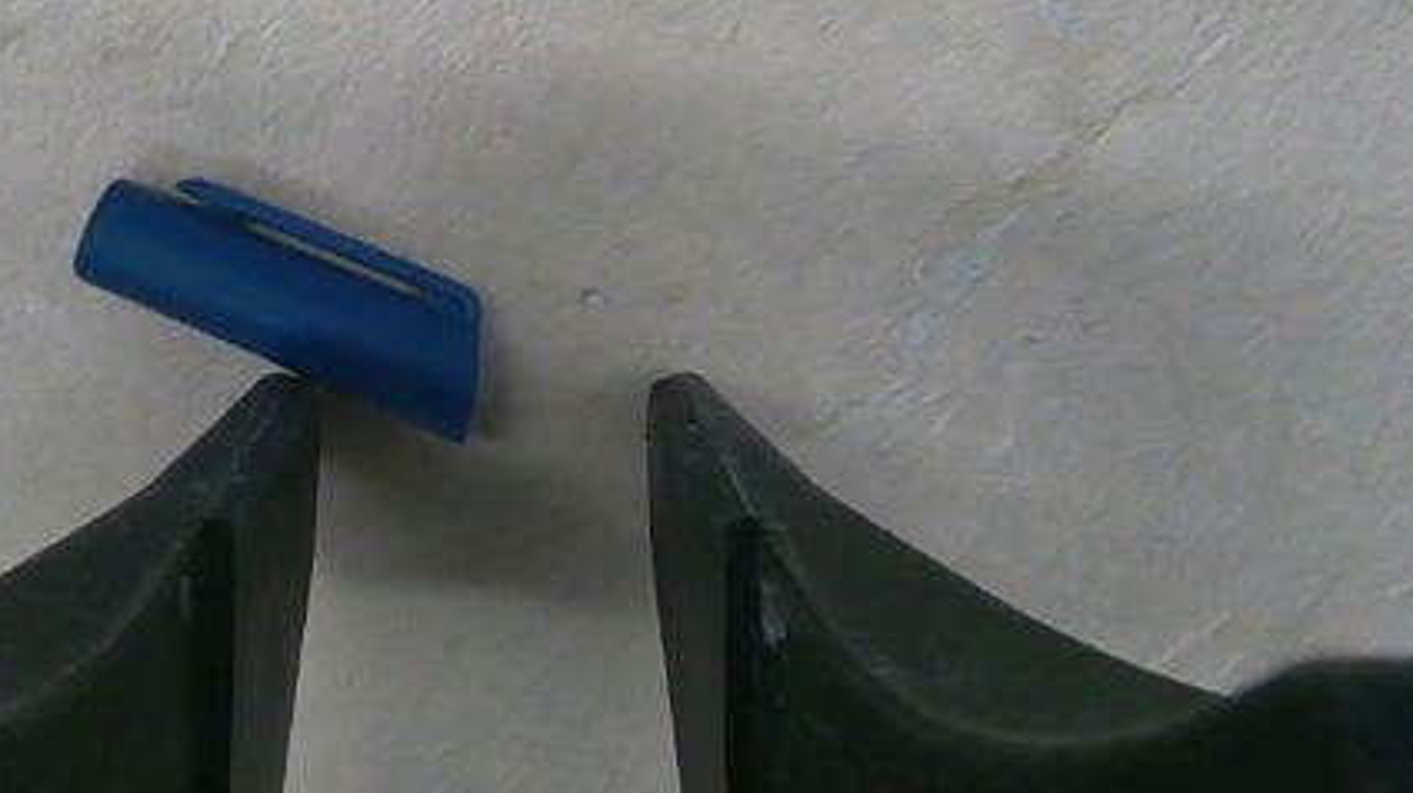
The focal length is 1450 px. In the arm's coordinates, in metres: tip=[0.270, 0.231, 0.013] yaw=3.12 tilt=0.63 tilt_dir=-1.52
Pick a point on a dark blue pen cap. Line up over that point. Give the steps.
Dark blue pen cap: at (358, 318)
Where the gripper would land: (481, 405)
Offset right in the image ≈ -0.011 m
Offset up in the image ≈ 0.012 m
Image right, in the arm's axes = (cos(yaw), sin(yaw)) = (cos(3.12), sin(3.12)) = (-1.000, 0.022)
Image up, in the arm's axes = (-sin(yaw), cos(yaw)) = (-0.022, -1.000)
Move = offset right × image right + offset up × image up = -0.011 × (-1.000, 0.022) + 0.012 × (-0.022, -1.000) = (0.011, -0.012) m
Target = tip + move = (0.270, 0.231) + (0.011, -0.012) = (0.281, 0.219) m
Length of the move = √(0.011² + (-0.012)²) = 0.016 m
Lined up before moving (within 0.02 m)? 0.016 < 0.02, so yes
